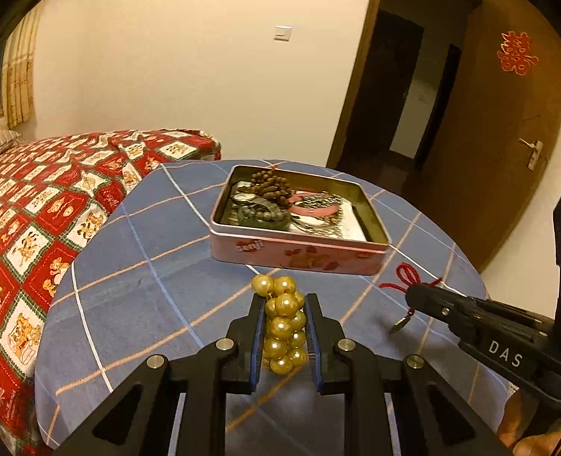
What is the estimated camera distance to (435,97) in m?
2.245

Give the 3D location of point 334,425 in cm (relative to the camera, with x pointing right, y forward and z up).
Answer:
(4.2, 12.3, -15.0)

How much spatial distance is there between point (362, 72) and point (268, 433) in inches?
59.63

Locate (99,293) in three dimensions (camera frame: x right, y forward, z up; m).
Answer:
(-0.177, 0.166, -0.061)

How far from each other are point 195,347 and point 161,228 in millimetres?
156

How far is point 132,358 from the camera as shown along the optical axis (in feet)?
0.439

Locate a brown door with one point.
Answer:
[504, 133]

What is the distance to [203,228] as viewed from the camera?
276 mm

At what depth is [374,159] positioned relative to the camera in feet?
9.283

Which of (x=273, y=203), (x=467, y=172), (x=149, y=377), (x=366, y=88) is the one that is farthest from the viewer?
(x=366, y=88)

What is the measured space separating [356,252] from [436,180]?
160.4 centimetres

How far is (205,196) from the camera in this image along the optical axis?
0.325 meters

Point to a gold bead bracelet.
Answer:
(282, 322)

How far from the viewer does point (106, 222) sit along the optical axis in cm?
24.0

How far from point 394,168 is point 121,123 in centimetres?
316.2

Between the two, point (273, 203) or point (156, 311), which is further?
point (273, 203)

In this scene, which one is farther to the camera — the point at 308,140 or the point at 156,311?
the point at 308,140

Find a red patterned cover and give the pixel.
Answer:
(37, 208)

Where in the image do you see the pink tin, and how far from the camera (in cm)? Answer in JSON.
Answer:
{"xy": [299, 251], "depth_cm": 23.3}

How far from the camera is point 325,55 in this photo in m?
1.035

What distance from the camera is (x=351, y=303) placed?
222 mm
